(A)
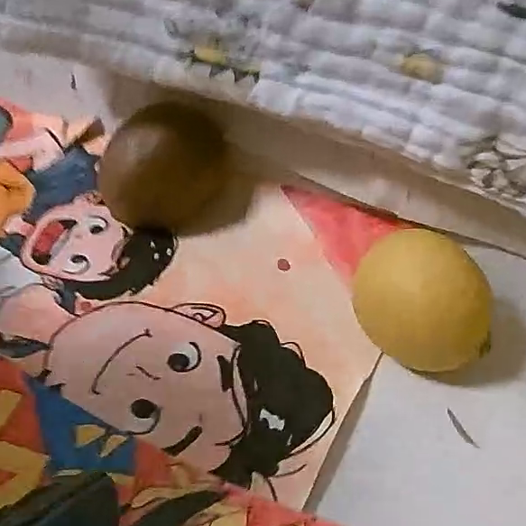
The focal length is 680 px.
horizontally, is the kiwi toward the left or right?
left

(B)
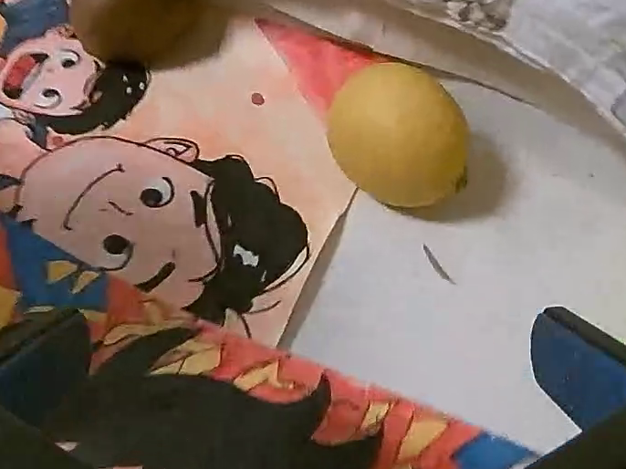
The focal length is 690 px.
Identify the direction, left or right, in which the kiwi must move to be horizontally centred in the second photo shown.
right

